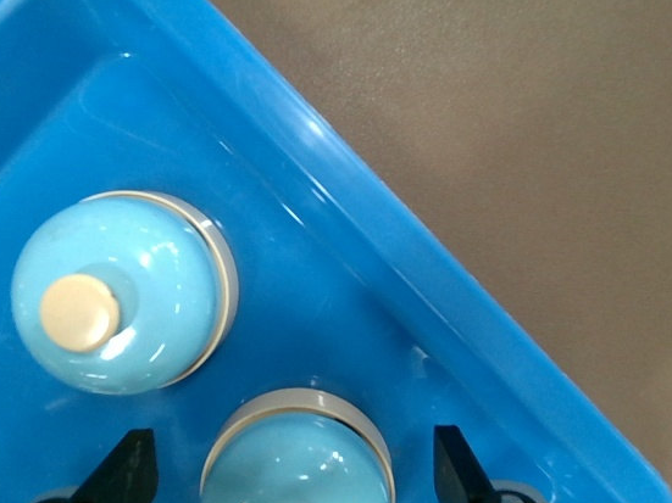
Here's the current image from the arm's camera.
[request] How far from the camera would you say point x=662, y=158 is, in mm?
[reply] 159 millimeters
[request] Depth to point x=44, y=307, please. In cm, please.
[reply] 11.5 centimeters
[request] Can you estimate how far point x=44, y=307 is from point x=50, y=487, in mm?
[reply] 93 millimeters
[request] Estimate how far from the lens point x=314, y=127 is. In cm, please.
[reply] 12.7 centimeters
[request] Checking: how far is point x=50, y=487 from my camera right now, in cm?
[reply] 16.5 centimeters
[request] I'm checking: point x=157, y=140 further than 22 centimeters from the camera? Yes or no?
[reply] no
